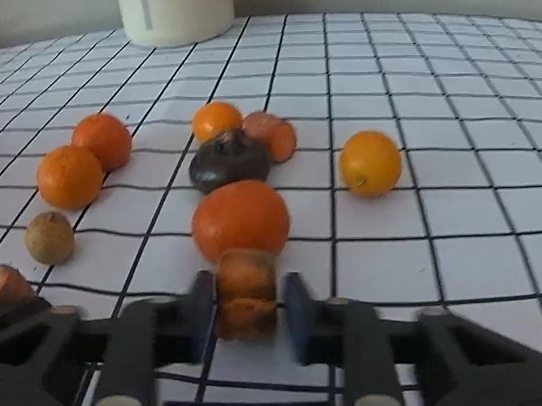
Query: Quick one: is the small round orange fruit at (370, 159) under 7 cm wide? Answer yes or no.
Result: yes
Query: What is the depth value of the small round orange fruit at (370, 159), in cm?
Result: 21.4 cm
